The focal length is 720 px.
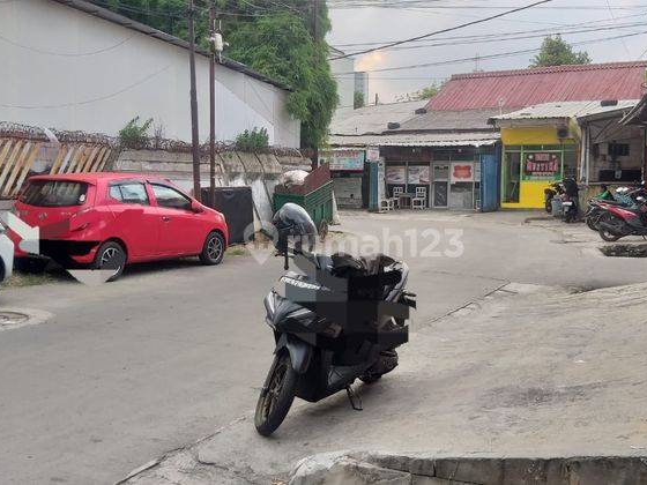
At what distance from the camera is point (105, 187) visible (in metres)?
11.2

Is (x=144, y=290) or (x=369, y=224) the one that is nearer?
(x=144, y=290)

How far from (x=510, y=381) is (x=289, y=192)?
12.7 m

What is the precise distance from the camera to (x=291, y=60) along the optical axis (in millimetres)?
22796

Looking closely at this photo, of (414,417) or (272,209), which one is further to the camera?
(272,209)

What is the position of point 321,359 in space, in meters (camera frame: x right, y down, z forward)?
(-0.01, 0.81, 5.00)

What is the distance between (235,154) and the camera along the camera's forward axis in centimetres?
1819

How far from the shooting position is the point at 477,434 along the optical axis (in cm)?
432

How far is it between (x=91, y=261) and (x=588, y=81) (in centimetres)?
2783

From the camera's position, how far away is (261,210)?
1844 cm

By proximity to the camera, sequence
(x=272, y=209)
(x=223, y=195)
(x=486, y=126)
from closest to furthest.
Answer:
1. (x=223, y=195)
2. (x=272, y=209)
3. (x=486, y=126)

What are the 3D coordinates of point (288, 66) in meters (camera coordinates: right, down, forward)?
(-1.10, -5.53, 22.71)

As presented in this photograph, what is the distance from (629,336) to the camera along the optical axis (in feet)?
21.8

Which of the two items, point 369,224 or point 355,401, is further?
point 369,224

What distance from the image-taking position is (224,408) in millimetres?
5485

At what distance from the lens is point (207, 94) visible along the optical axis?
1862cm

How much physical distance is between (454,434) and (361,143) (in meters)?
28.1

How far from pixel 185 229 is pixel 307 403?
24.5 feet

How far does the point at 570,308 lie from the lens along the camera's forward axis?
8.92m

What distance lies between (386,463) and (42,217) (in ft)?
27.7

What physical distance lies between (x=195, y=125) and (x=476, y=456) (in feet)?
41.5

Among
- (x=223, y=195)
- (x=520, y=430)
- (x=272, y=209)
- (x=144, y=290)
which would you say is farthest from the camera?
(x=272, y=209)

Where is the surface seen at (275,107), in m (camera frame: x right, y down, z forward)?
(-1.47, -4.13, 22.24)
